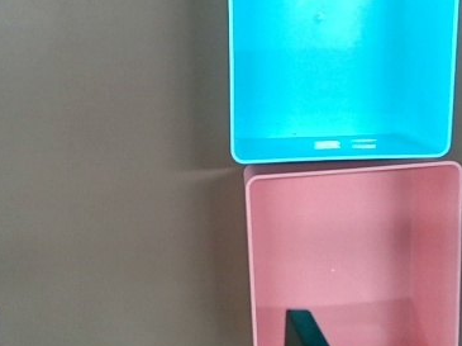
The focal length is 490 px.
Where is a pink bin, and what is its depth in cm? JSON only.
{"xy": [356, 246], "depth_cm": 64.8}
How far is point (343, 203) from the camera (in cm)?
63.9
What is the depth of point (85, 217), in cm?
64.7
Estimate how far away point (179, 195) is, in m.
0.64
